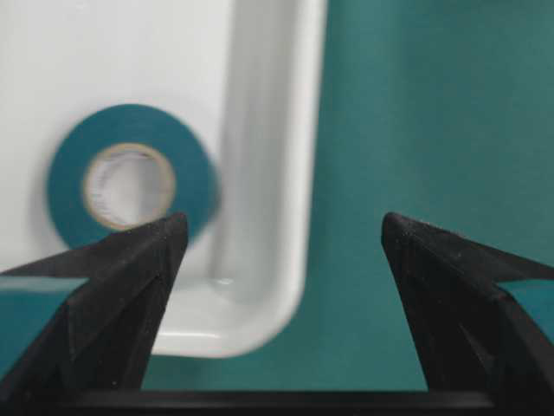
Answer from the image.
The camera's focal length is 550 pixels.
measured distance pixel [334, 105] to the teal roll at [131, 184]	9.6 cm
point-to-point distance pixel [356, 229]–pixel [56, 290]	16.5 cm
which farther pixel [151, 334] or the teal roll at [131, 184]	The teal roll at [131, 184]
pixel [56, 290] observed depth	9.2 cm
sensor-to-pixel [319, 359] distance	23.6 cm
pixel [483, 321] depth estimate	10.0 cm
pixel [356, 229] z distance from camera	23.9 cm
